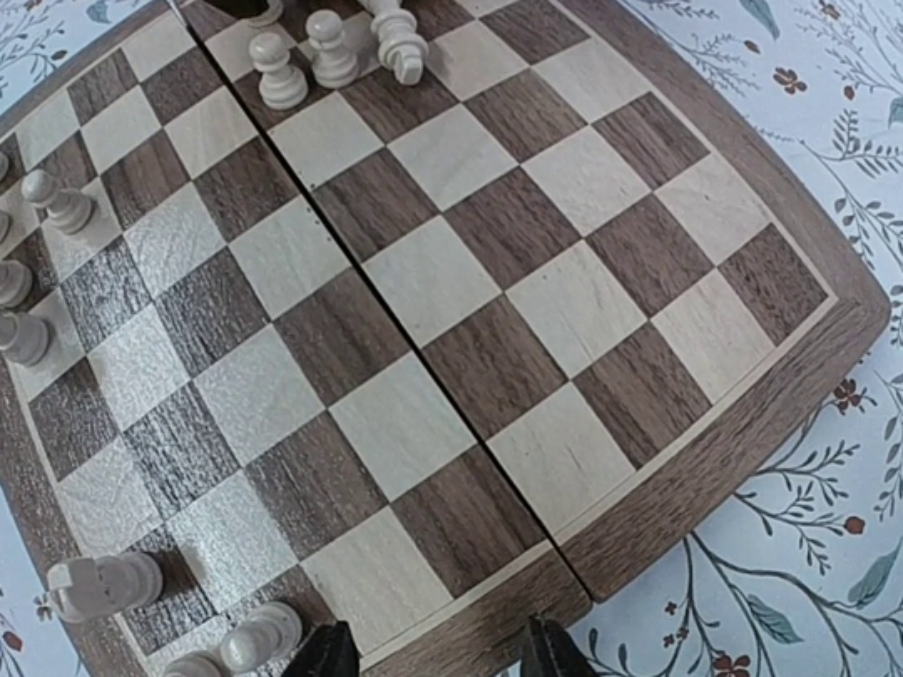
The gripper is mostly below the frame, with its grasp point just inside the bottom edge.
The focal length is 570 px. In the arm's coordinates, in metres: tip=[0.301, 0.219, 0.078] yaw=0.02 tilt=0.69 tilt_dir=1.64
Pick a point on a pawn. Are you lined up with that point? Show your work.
Pawn: at (281, 87)
Going straight down, the gripper lands at: (442, 602)
Gap right in the picture ≈ -0.048 m
Gap up in the picture ≈ 0.156 m
Picture right, in the arm's axes = (cos(yaw), sin(yaw)) = (cos(0.02), sin(0.02)) = (1.000, 0.020)
Picture up, in the arm's axes = (-sin(yaw), cos(yaw)) = (-0.020, 1.000)
Move = gap right × picture right + gap up × picture up = -0.048 × (1.000, 0.020) + 0.156 × (-0.020, 1.000) = (-0.051, 0.155) m
Target = tip + move = (0.301, 0.219) + (-0.051, 0.155) = (0.250, 0.374) m
Length of the move = √((-0.051)² + 0.155²) = 0.163 m
Lined up (within 0.02 m)? 0.163 ≥ 0.02, so no
